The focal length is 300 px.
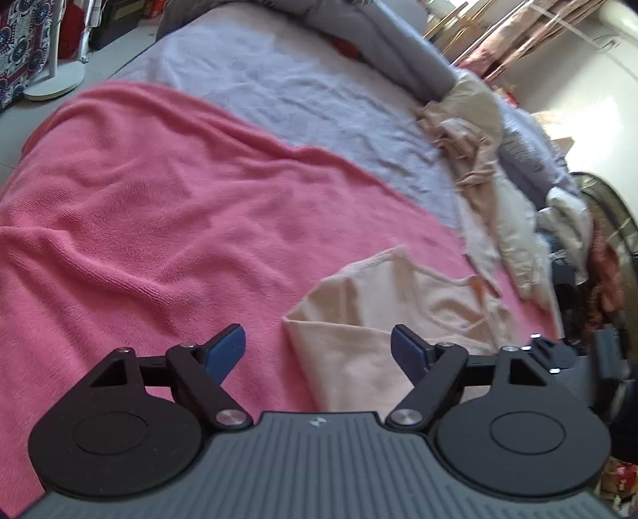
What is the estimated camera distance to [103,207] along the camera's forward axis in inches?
5.61

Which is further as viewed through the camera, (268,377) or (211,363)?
(268,377)

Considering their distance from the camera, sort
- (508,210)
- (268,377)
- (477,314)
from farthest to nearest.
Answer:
(508,210) → (477,314) → (268,377)

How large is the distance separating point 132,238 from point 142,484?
0.482 feet

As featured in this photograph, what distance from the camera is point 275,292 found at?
200mm

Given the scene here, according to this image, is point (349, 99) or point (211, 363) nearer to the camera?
point (211, 363)

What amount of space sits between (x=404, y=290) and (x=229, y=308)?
16.6 cm

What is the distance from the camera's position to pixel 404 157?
0.46 metres

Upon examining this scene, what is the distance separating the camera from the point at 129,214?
153 mm

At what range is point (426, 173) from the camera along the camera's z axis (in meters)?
0.49

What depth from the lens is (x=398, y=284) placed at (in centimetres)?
26.9

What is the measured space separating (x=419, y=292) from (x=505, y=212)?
0.43m

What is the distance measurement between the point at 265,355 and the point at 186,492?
138 mm

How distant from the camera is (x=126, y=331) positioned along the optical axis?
0.13m

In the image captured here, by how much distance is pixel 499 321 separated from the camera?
38.2 centimetres

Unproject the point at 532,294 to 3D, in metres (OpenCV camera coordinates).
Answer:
(0.472, 0.078, 0.533)

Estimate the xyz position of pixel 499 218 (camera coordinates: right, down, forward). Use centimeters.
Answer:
(38.5, -8.9, 54.7)

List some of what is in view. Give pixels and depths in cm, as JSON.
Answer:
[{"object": "grey-sheeted bed", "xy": [279, 92], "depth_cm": 34.9}]
